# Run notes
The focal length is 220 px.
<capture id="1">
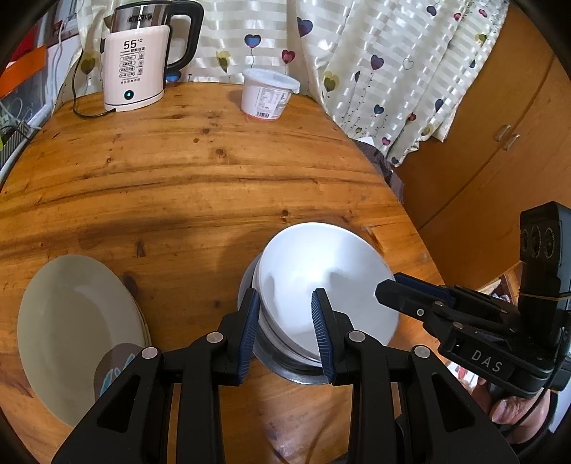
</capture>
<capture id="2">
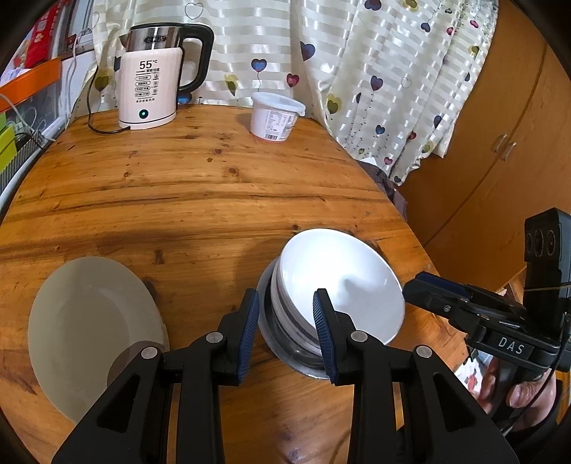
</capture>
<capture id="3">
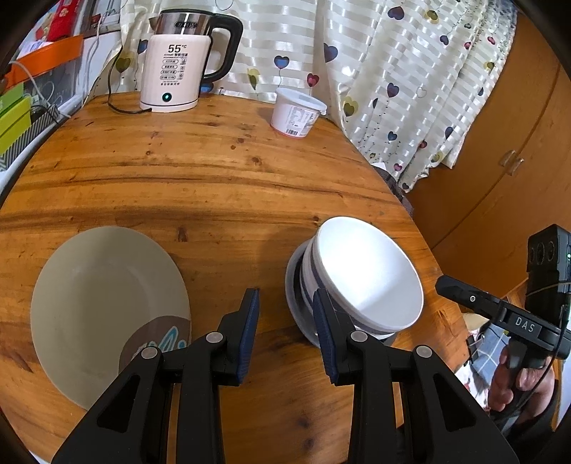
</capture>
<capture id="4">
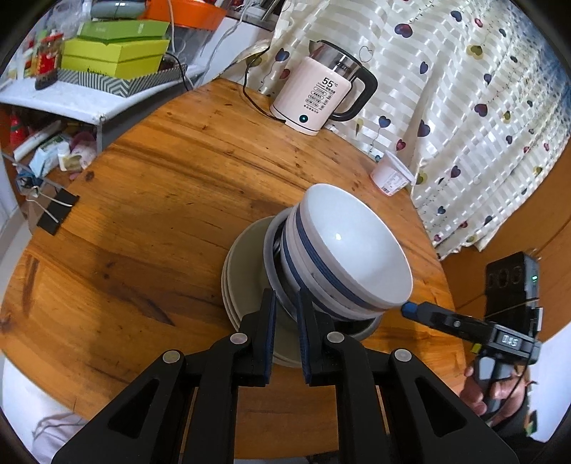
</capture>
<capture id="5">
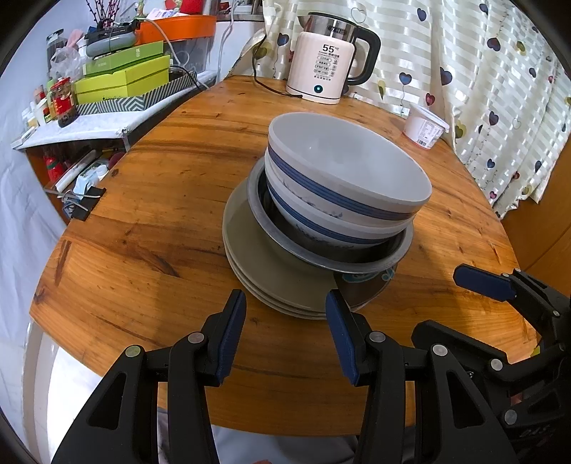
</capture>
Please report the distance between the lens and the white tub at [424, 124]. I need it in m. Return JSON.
{"value_m": 0.387}
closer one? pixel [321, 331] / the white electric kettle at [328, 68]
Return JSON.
{"value": "pixel [321, 331]"}
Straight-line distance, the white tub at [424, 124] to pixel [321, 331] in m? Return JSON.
{"value_m": 0.513}
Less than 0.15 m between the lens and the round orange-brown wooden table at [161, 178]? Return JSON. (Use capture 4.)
{"value": false}
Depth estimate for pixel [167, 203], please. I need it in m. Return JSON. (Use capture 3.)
{"value_m": 0.228}
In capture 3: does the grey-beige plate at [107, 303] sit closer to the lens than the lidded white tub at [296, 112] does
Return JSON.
{"value": true}
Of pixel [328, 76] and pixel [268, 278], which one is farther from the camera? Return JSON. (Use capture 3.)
{"value": "pixel [328, 76]"}
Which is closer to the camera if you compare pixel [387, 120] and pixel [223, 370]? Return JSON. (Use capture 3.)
{"value": "pixel [223, 370]"}
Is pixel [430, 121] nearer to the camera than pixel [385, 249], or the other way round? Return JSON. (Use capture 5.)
{"value": "pixel [385, 249]"}
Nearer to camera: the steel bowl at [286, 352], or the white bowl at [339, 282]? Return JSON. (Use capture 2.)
{"value": "steel bowl"}
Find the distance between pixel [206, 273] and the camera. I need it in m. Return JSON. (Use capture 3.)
{"value_m": 0.197}
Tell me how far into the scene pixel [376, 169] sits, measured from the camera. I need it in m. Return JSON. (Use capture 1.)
{"value_m": 0.750}
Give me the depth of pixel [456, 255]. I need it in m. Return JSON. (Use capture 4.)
{"value_m": 0.948}
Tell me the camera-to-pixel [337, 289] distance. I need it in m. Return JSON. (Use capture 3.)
{"value_m": 0.132}
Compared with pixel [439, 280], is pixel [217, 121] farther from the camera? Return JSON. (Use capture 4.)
{"value": false}
